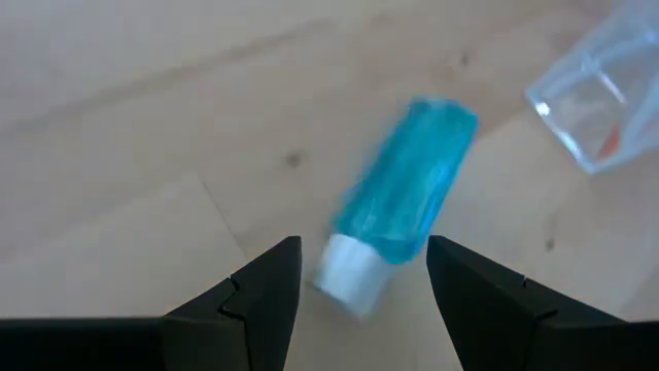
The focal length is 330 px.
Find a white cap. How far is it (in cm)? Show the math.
Pixel: (345, 276)
Edge pixels: (322, 255), (381, 291)
Size in the image = sqrt((381 - 322)**2 + (291 - 255)**2) = 69 px
True size ~ 2.5 cm
Depth = focal length * true size / size in the image = 330 * 2.5 / 69 = 12.0 cm
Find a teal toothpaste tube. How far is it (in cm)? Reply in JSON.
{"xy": [406, 180], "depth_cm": 12.3}
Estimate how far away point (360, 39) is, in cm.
16.8
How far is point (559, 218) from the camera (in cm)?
15.0
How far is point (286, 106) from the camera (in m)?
0.145
